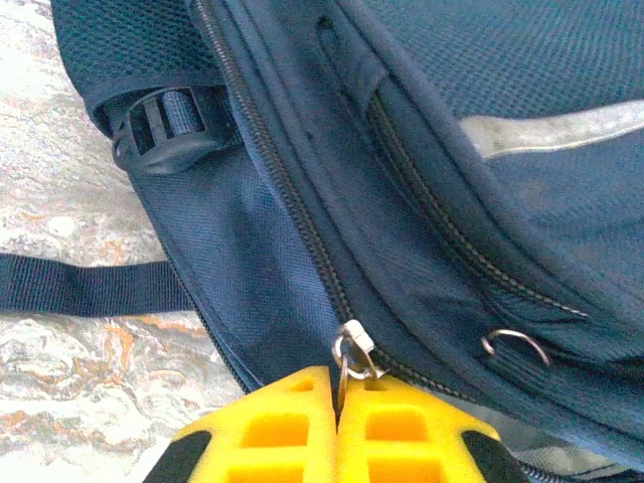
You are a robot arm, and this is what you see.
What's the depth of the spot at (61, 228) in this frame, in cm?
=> 18.6cm
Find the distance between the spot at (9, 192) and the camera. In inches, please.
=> 7.2in
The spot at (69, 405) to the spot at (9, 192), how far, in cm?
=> 10.2cm
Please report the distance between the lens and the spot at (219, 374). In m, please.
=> 0.188m
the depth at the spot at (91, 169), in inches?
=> 7.7in
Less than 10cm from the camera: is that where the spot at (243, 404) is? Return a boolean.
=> true
